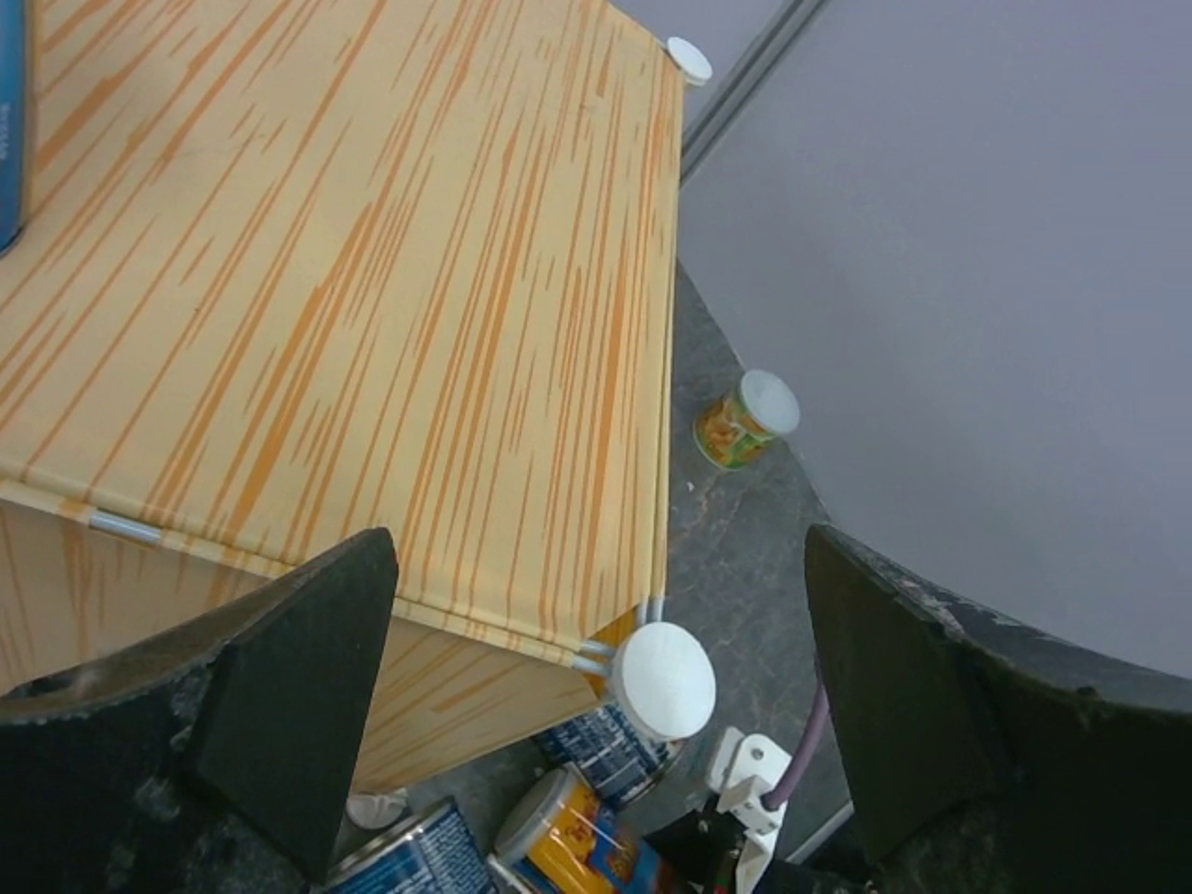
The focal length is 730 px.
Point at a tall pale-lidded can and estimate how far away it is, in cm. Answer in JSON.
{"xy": [755, 414], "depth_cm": 71.2}
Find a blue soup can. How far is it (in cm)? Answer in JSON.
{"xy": [429, 852], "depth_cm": 37.1}
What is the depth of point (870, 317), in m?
0.81
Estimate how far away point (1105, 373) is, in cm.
65.2
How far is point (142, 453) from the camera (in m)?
0.18
